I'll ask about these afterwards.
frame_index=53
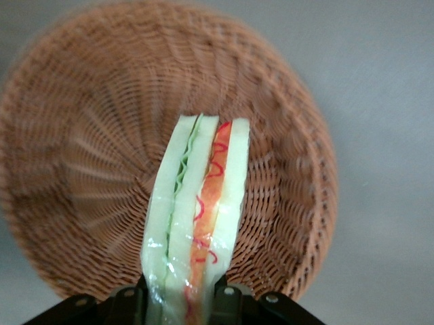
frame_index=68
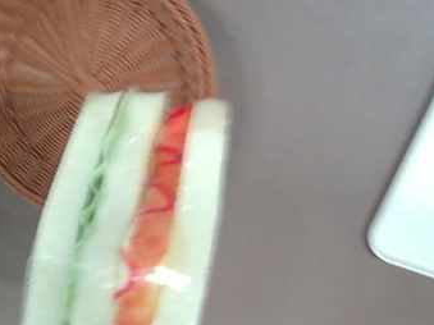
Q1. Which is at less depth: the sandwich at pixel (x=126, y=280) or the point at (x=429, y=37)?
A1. the sandwich at pixel (x=126, y=280)

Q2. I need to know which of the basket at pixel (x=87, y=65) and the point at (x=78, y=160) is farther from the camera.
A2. the basket at pixel (x=87, y=65)

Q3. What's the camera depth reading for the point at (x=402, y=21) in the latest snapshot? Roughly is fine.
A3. 562 millimeters

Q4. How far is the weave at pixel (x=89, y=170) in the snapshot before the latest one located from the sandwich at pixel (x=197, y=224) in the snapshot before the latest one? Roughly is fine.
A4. 170 millimeters

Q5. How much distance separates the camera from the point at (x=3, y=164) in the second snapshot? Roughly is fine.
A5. 575 millimeters

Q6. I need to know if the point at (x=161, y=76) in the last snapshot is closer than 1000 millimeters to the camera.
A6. yes

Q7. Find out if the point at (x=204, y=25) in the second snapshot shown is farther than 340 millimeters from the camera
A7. yes

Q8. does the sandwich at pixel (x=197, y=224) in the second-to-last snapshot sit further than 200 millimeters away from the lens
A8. no

